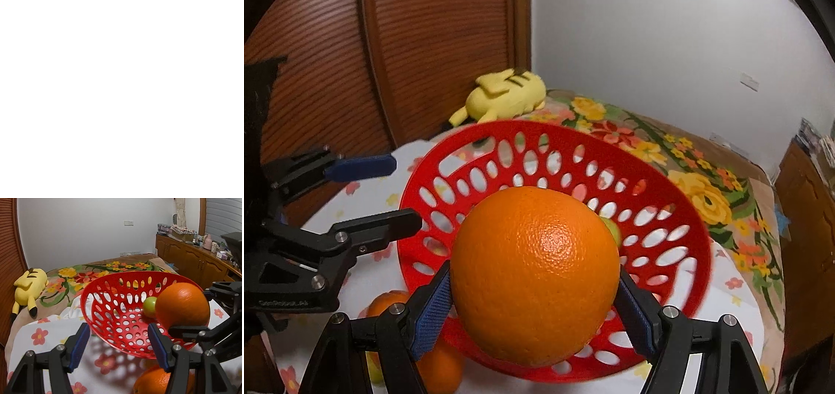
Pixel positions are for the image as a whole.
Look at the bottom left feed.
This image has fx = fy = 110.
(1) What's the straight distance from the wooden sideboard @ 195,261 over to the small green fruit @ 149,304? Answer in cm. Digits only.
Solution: 152.4
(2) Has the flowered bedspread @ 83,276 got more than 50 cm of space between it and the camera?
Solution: Yes
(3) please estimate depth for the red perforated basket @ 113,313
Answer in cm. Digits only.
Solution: 27.2
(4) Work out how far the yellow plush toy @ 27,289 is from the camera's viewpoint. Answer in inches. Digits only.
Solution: 24.1
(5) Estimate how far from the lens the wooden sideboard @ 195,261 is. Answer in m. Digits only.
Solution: 1.316
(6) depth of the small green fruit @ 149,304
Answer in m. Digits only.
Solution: 0.267
